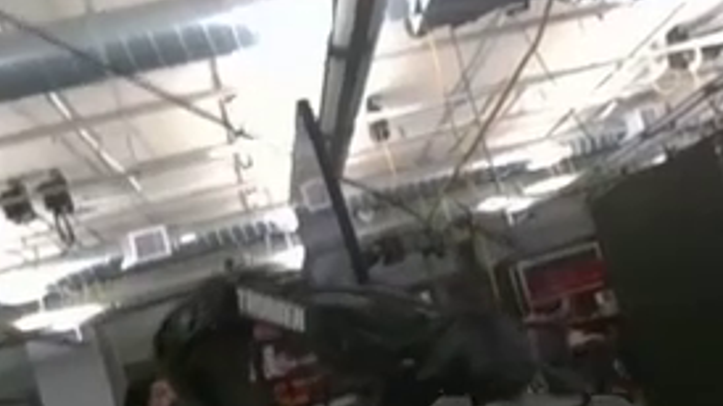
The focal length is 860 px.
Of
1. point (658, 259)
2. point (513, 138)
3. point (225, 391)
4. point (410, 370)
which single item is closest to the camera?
point (410, 370)

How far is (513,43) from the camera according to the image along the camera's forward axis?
5.440 m

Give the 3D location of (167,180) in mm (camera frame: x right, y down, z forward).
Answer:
(-1166, -123, 5390)

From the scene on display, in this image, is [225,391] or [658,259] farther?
[658,259]

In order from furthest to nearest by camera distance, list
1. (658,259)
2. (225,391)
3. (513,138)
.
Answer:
(513,138) → (658,259) → (225,391)

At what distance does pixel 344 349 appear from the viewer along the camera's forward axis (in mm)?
640

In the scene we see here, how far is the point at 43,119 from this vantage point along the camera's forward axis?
4.922 metres

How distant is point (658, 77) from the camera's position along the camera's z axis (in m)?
5.372

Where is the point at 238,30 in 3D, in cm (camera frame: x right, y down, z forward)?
(-53.5, -76.1, 397.9)

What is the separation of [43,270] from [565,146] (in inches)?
129.34

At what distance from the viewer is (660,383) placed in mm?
4799

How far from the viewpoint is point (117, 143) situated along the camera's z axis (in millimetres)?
5277

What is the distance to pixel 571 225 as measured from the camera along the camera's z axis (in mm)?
5395

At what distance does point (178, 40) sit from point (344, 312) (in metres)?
3.510

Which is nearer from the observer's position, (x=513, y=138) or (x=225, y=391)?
(x=225, y=391)

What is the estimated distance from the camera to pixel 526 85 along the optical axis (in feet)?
17.608

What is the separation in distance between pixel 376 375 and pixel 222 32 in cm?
352.1

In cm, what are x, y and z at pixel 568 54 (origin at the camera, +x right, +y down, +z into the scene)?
(129.9, -92.2, 533.8)

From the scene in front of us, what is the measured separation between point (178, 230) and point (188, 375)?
4.714 m

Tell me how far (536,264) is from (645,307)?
2.508 feet

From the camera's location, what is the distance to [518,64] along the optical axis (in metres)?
5.386

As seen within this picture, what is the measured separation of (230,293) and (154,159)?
4777 millimetres
